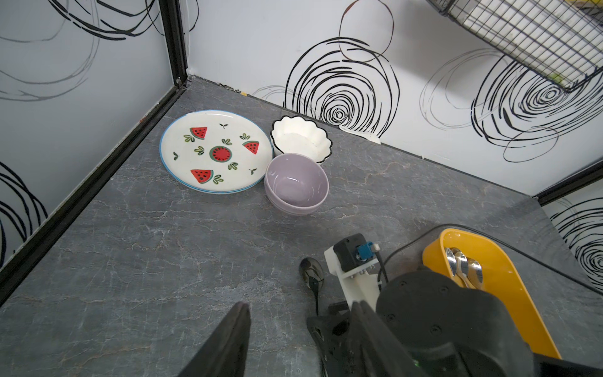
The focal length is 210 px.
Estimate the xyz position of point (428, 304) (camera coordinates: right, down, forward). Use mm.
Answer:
(83, 69, 136)

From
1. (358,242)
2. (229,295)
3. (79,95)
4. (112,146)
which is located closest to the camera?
(358,242)

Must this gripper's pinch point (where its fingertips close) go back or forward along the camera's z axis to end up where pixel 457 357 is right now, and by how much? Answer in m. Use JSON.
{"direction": "forward", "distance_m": 0.019}

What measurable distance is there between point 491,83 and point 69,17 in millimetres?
816

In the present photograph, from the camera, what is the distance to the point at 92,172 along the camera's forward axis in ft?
1.246

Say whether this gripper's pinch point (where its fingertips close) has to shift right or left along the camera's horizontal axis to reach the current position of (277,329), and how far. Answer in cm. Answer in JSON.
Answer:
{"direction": "left", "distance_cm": 3.1}

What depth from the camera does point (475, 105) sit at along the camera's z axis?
0.553m

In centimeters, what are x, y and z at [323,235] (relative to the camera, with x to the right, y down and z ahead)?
(4.4, 7.9, 39.2)

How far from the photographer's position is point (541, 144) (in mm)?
601

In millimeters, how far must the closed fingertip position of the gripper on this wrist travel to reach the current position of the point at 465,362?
99

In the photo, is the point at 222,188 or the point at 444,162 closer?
the point at 222,188

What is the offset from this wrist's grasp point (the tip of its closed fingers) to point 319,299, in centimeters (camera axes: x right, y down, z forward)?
(3.1, 10.9, 23.4)

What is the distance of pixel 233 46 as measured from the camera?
519 millimetres

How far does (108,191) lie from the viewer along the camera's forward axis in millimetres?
327

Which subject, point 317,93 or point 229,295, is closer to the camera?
point 229,295

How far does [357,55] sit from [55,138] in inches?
22.96

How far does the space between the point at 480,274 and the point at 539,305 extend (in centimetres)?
17.2

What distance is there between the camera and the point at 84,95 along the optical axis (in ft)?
1.104

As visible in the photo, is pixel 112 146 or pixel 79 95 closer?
pixel 79 95

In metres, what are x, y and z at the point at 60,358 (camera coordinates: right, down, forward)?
(-0.254, 0.166, 0.223)

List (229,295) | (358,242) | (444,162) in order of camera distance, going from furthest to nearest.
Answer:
(444,162), (229,295), (358,242)

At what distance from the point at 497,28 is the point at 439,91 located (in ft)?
0.875

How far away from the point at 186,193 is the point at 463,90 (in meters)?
0.676

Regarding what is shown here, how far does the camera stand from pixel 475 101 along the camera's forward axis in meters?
0.546

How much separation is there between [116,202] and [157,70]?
0.323 m

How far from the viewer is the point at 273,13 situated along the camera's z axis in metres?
0.465

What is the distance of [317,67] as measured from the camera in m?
0.534
